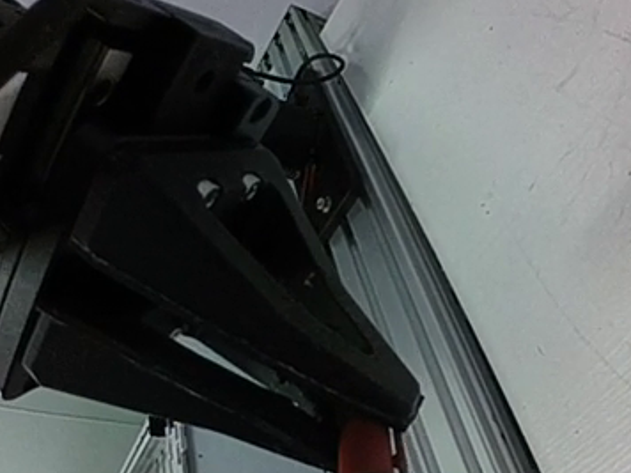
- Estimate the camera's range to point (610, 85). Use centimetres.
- Relative to the camera, point (610, 85) sits at a depth of 29.1 centimeters.
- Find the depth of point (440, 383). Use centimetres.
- The photo places point (440, 383) at a depth of 34.9 centimeters.
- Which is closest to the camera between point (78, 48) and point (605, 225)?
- Of point (78, 48) and point (605, 225), nearest the camera position is point (78, 48).
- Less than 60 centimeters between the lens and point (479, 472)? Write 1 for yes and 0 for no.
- 1
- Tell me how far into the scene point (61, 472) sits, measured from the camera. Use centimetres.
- The distance from the camera to point (61, 472) is 176.6 centimeters.
